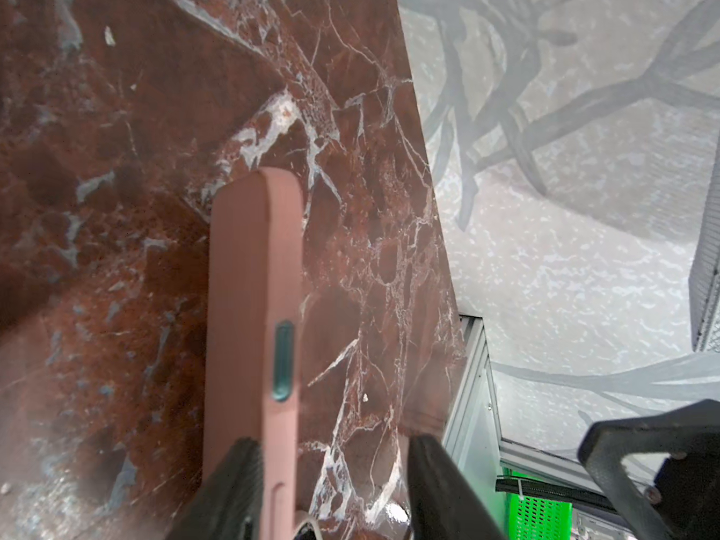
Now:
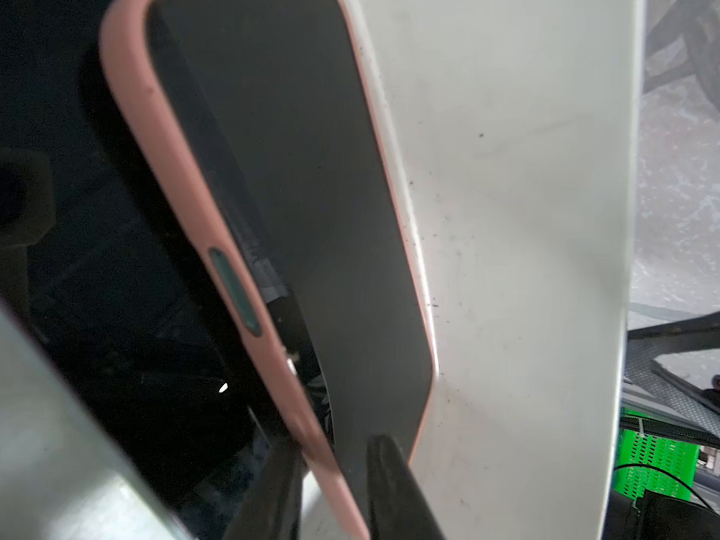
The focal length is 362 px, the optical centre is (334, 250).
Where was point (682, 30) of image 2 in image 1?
[499, 119]
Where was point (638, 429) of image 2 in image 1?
[518, 491]
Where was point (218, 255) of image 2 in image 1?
moved
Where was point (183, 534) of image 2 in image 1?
out of view
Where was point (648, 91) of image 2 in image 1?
[481, 170]
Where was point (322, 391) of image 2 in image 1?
moved
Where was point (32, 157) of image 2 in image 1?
moved
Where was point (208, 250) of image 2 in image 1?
moved
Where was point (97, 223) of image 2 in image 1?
out of view
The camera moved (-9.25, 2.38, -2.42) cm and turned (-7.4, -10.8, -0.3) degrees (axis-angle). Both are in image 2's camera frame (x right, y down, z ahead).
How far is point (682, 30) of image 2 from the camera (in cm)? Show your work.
In image 1: (499, 119)
Lens distortion: small, but non-square pixels can throw off triangulation
Estimated depth ≈ 34.3 cm
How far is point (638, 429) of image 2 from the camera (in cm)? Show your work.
In image 1: (518, 491)
Lens distortion: small, but non-square pixels can throw off triangulation
Estimated depth ≈ 60.9 cm
